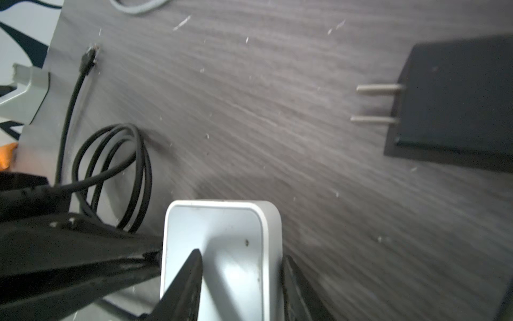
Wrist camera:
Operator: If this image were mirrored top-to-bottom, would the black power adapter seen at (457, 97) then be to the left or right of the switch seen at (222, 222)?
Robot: Right.
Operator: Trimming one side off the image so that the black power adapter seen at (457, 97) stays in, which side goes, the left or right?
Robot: Left.
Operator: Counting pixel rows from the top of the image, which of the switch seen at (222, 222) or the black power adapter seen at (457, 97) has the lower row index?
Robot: The black power adapter.
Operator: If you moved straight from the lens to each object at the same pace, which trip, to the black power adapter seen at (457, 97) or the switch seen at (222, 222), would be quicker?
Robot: The black power adapter.
